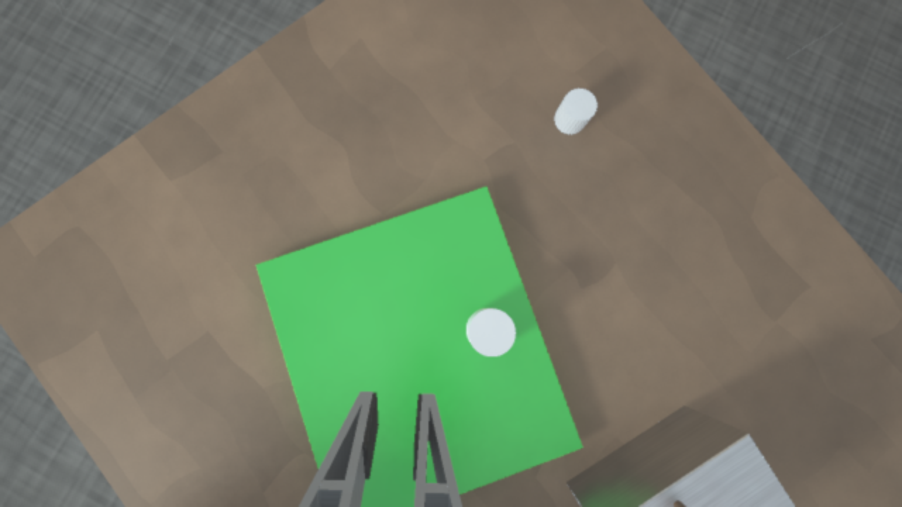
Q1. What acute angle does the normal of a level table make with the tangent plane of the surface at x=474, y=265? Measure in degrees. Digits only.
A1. 90

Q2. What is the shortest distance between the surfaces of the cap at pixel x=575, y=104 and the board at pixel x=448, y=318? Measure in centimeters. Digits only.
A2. 6.2

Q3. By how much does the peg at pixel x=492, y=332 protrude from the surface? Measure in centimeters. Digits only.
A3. 2.1

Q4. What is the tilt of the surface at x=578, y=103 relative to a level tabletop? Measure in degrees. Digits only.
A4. 0

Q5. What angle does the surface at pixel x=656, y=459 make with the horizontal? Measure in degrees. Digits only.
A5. 90

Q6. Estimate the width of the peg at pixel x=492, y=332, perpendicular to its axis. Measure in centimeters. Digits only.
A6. 2.5

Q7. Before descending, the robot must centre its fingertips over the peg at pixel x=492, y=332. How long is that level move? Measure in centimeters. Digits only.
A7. 4.2

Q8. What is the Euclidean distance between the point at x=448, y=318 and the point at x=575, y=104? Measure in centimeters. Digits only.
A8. 14.7

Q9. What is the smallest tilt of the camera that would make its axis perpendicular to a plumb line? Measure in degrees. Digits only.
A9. 84

